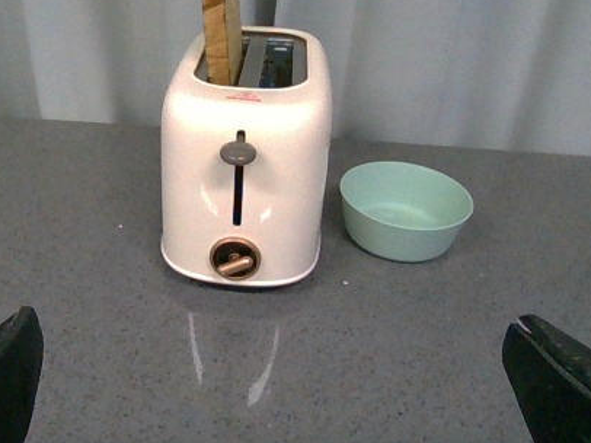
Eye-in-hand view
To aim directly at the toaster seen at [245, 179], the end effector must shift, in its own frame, down.
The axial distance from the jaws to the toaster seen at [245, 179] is 28.5 centimeters.
